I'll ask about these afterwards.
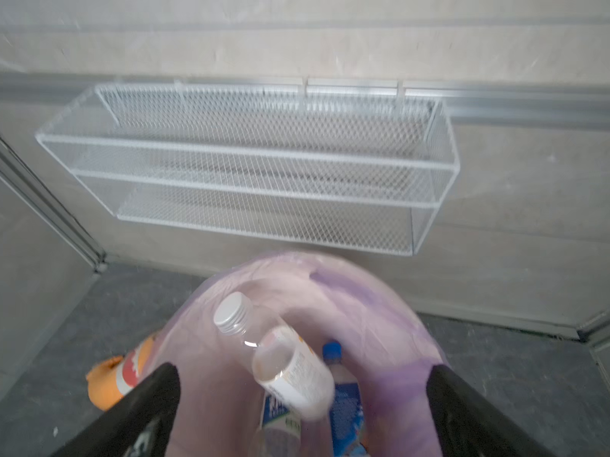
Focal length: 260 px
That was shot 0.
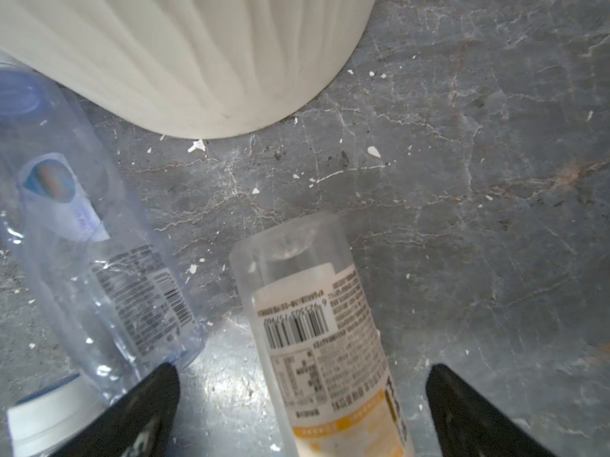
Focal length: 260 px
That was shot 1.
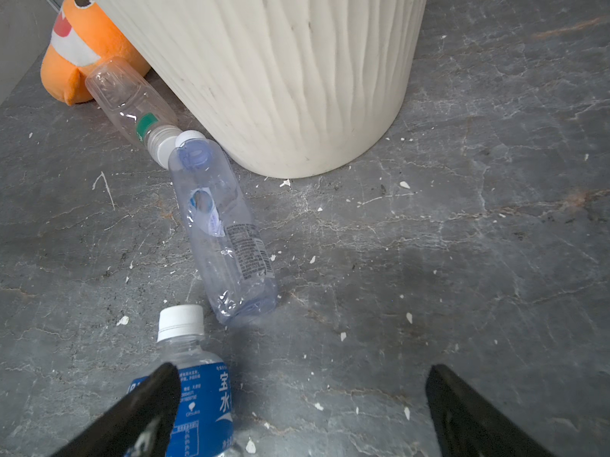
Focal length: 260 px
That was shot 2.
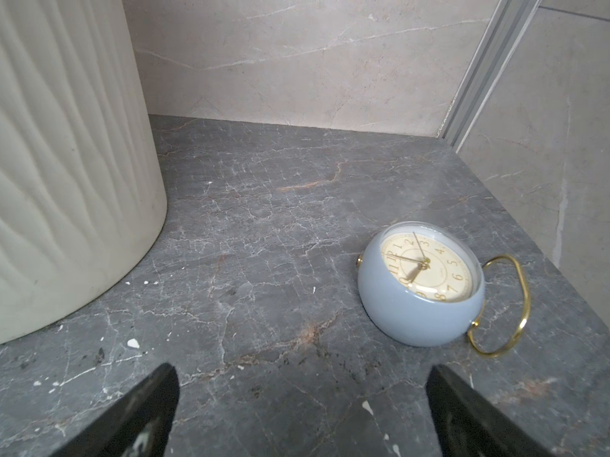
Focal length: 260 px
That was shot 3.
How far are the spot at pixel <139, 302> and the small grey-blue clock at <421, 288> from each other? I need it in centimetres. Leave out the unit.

20.5

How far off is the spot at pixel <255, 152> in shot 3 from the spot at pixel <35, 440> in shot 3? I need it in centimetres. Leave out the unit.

30.9

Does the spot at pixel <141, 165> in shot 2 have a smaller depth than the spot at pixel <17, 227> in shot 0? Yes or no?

Yes

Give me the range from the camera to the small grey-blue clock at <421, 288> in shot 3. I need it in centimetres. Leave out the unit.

17.0

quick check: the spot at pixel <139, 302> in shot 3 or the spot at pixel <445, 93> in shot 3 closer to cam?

spot at pixel <139, 302> in shot 3

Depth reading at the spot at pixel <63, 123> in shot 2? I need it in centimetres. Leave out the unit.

39.4

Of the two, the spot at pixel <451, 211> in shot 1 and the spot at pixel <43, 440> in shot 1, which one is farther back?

spot at pixel <451, 211> in shot 1

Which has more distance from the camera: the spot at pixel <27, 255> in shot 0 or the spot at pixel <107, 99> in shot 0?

spot at pixel <27, 255> in shot 0

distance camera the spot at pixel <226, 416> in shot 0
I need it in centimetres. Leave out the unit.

32.7

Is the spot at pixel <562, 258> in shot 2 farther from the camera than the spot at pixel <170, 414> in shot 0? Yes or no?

Yes

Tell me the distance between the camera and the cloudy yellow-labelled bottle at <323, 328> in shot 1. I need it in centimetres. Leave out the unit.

10.0

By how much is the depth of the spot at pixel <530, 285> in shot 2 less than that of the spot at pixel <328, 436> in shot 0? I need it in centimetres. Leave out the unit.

16.2

